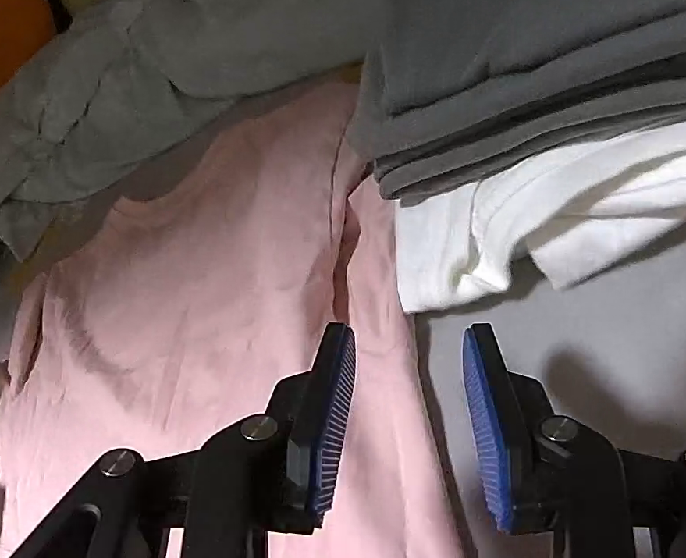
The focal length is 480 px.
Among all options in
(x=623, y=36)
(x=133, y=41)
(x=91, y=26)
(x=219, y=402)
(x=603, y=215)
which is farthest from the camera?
(x=91, y=26)

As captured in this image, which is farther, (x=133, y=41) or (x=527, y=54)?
(x=133, y=41)

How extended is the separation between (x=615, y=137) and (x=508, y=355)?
0.276 feet

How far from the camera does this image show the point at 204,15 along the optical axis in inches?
16.07

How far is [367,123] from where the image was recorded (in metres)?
0.17

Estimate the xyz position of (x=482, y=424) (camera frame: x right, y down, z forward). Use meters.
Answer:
(0.027, 0.030, 0.092)

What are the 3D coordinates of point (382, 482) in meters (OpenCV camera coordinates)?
(0.012, 0.073, 0.162)

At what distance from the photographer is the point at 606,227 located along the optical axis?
13.8 cm

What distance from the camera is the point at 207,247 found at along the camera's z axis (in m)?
0.30

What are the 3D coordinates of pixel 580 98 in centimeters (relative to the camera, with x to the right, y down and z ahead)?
(6.8, -5.1, 11.9)

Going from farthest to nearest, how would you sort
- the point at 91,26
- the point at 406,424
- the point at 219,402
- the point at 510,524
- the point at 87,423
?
the point at 91,26, the point at 87,423, the point at 219,402, the point at 406,424, the point at 510,524

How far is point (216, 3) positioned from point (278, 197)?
26.8 cm

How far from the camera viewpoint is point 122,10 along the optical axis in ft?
1.69

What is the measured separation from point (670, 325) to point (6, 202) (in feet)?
2.70

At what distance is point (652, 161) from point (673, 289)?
0.163 feet

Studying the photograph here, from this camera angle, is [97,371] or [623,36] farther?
[97,371]

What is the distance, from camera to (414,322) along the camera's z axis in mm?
196

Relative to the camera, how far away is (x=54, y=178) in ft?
2.00

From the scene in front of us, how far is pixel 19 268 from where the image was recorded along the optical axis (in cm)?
60.3

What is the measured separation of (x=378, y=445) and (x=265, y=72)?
0.34 meters

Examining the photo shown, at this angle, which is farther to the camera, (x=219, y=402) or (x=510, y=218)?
(x=219, y=402)

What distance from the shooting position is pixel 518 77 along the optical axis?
12.3 cm

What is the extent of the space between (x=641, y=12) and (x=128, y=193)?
523 millimetres
